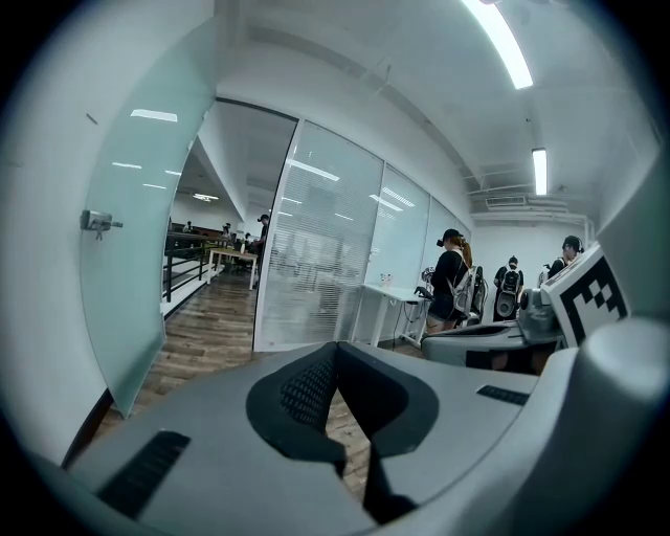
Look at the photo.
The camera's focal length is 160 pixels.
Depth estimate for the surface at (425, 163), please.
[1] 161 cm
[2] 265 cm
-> 2
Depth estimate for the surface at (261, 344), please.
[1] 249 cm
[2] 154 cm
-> 2
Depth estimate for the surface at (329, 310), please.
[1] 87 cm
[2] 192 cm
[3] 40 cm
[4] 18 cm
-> 2
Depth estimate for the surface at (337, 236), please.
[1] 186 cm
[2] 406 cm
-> 1
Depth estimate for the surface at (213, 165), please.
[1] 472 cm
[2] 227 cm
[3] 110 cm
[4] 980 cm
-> 2
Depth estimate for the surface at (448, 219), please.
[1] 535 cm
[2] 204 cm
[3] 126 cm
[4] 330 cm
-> 4
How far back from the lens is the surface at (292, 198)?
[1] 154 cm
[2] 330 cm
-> 1
